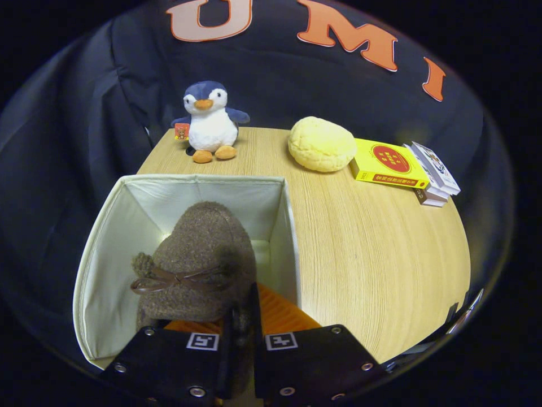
Locate the wooden worktop with one point.
column 375, row 249
